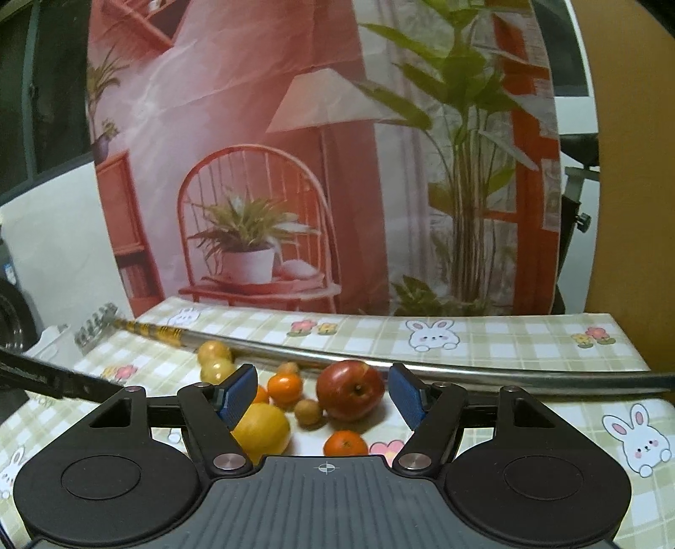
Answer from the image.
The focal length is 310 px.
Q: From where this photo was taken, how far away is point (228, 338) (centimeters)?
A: 44.4 centimeters.
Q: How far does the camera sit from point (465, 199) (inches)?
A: 22.5 inches.
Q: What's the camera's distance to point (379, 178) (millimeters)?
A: 602 millimeters.
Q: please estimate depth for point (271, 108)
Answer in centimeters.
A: 58.4 centimeters.
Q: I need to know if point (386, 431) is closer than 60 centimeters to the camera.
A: Yes.
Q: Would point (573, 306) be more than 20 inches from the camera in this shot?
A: Yes.
